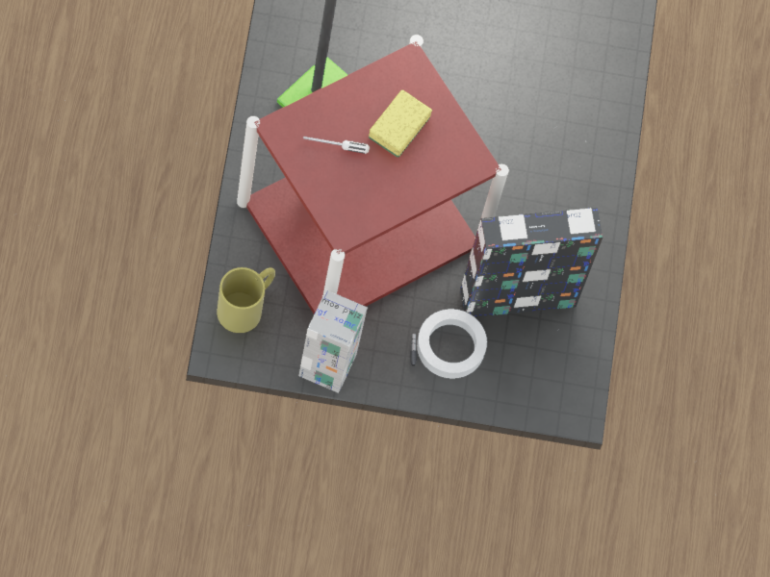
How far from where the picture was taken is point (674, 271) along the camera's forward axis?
622.2cm

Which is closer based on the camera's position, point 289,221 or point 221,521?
point 289,221

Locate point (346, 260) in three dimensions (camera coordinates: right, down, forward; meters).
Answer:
(-0.061, -0.046, 5.187)

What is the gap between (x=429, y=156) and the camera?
16.266ft

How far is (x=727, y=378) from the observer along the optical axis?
6146 millimetres

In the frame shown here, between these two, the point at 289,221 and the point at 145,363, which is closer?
the point at 289,221

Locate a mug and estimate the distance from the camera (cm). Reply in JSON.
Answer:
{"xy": [243, 298], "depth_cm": 515.5}

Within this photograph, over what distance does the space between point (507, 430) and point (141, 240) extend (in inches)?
49.29

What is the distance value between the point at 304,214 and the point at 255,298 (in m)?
0.167

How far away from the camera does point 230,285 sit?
5.118m

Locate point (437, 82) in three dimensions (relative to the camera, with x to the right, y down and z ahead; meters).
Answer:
(0.081, -0.320, 5.008)

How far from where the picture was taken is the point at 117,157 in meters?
6.206

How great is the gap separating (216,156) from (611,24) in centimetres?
109.2

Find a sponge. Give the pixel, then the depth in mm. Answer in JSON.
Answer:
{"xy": [399, 123], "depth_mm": 4944}

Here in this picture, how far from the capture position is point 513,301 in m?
5.145

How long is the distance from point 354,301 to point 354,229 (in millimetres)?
284

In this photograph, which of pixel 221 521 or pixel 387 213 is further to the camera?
pixel 221 521

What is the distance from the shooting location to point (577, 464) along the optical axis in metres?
6.049

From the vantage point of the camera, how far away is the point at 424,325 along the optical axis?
514.5 cm
